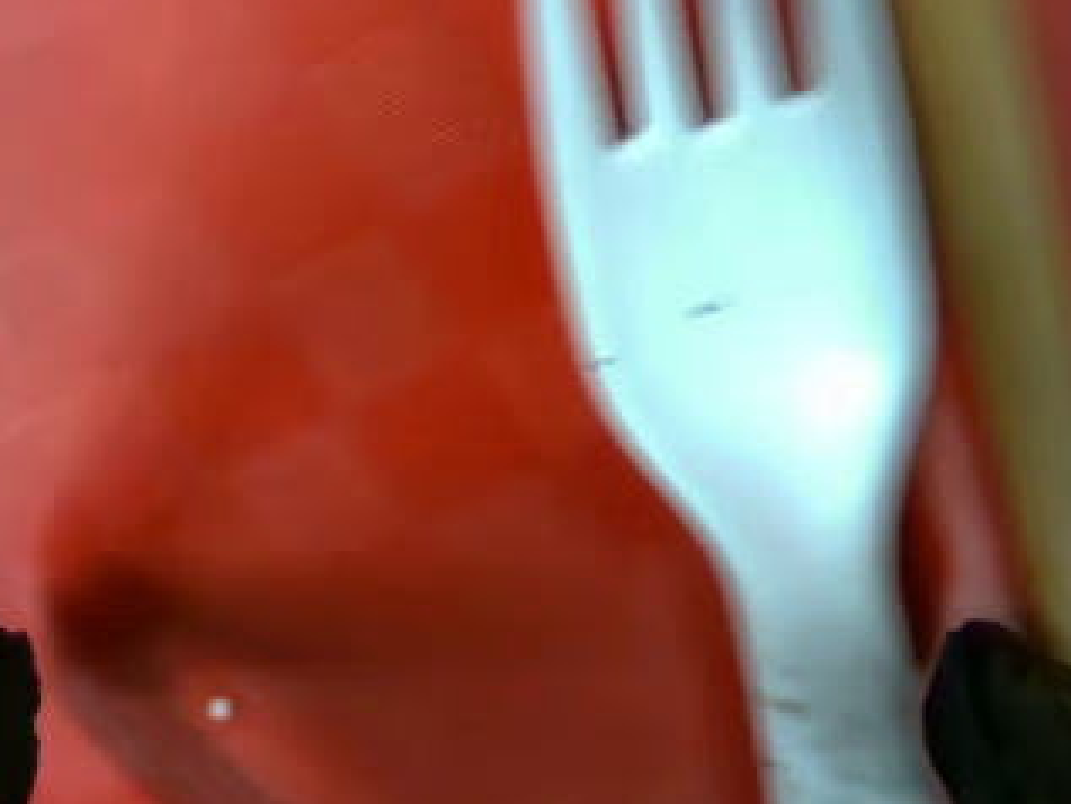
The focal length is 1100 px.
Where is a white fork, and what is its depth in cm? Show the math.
Pixel: (761, 329)
Edges: (580, 357), (933, 301)
Size in pixels = sqrt((933 - 580)^2 + (357 - 301)^2) = 357 px
Real size: about 2.7 cm
Distance = focal length * real size / size in pixels = 1100 * 2.7 / 357 = 8.3 cm
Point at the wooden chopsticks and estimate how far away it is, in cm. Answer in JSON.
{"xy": [967, 126], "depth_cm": 8.1}
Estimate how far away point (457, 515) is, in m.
0.096
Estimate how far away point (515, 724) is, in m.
0.105
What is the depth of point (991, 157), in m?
0.082
